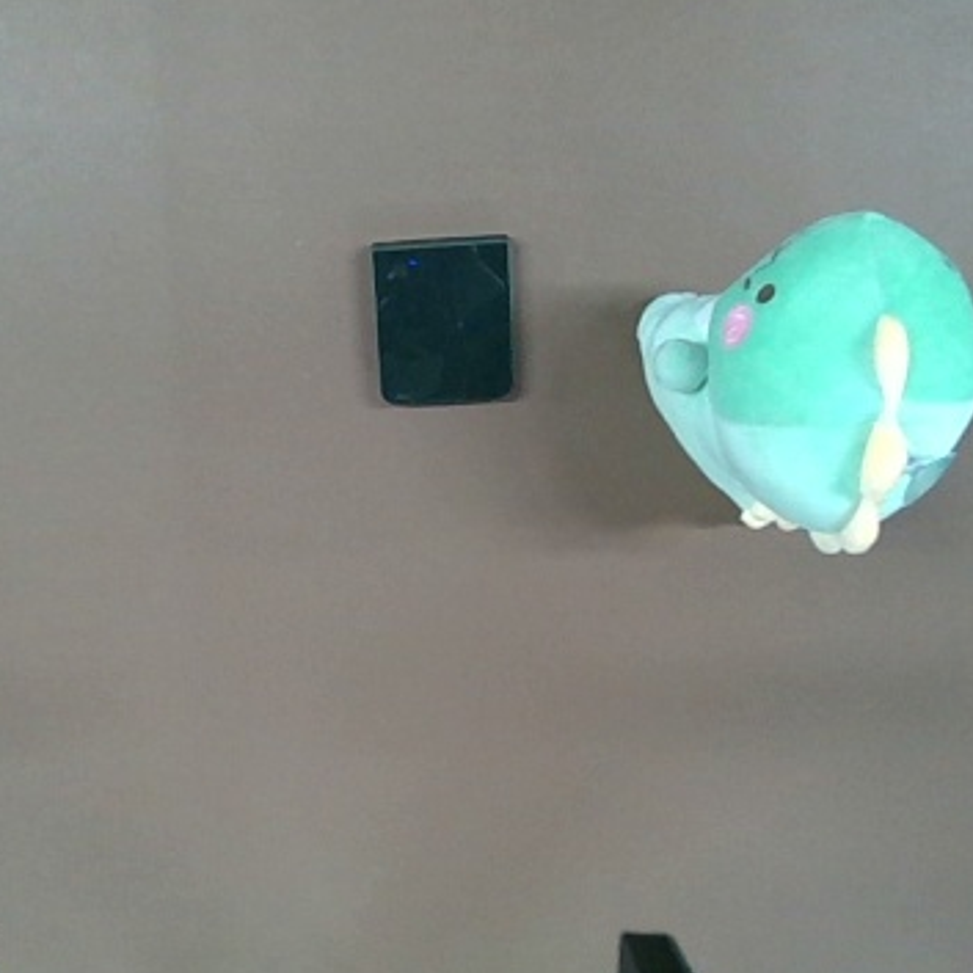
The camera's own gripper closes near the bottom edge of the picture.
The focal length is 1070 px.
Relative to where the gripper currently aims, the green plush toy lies 17.8 cm to the right and 10.1 cm up.
